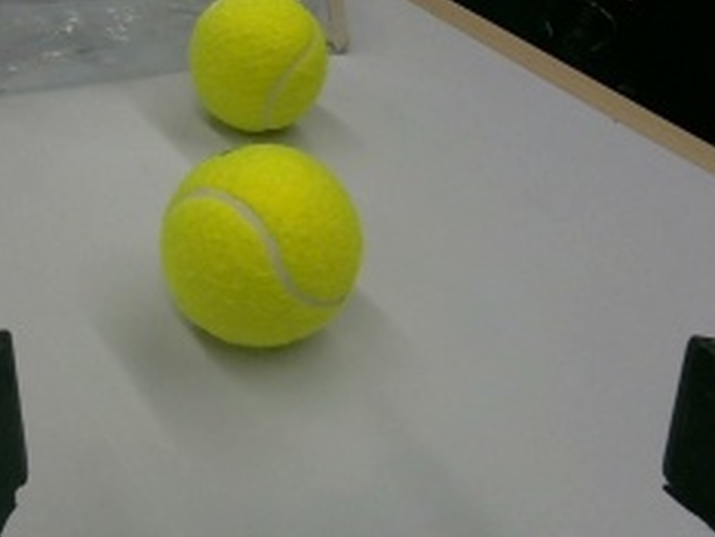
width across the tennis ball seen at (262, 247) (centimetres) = 6
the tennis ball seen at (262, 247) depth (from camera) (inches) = 8
